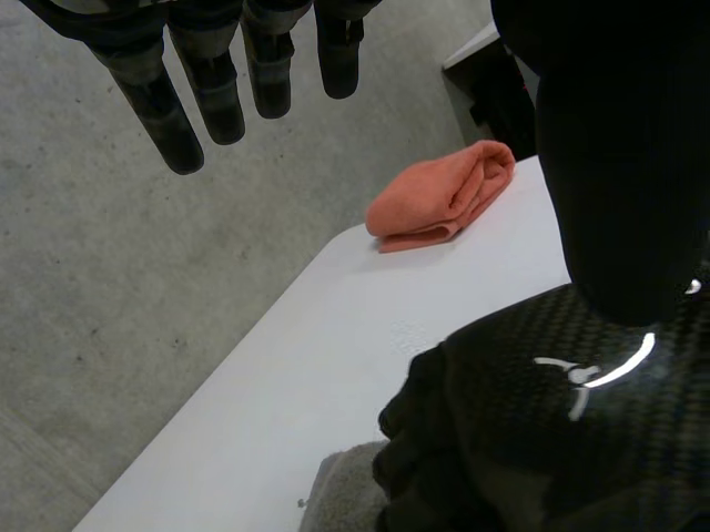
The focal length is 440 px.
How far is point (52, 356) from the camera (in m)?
0.554
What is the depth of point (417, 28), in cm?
154.4
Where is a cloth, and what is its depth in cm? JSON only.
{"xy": [437, 196], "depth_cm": 59.2}
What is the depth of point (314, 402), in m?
0.455
